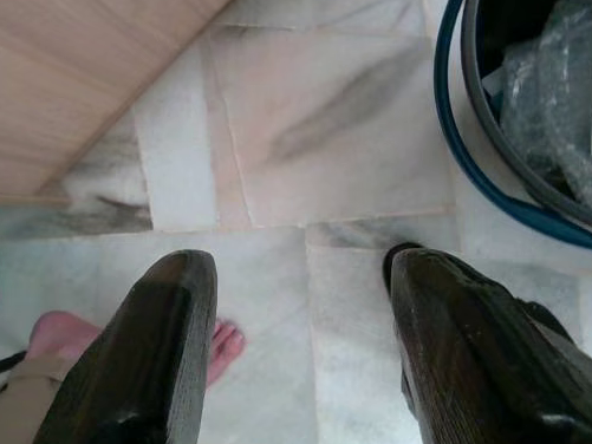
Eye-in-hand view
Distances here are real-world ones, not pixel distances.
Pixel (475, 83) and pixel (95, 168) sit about 55.6cm from each other.
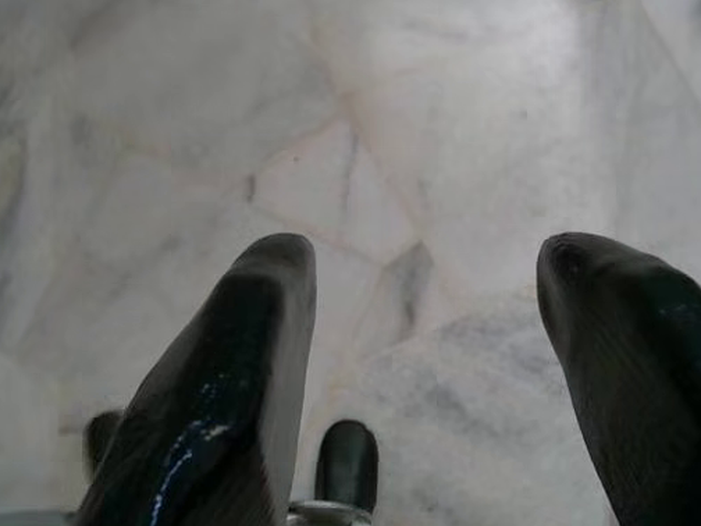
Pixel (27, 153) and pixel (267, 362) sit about 86.2cm from each other.
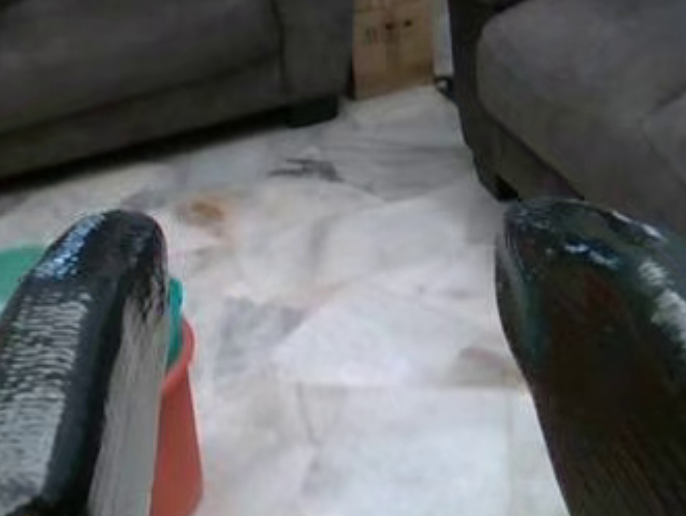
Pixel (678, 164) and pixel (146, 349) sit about 103.5cm from each other.
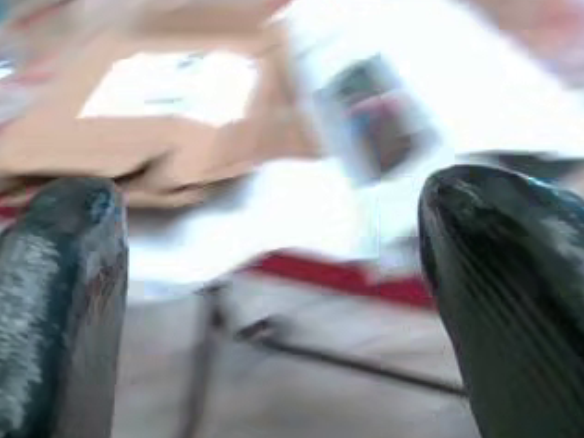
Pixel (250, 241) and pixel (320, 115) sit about 11.4cm from each other.
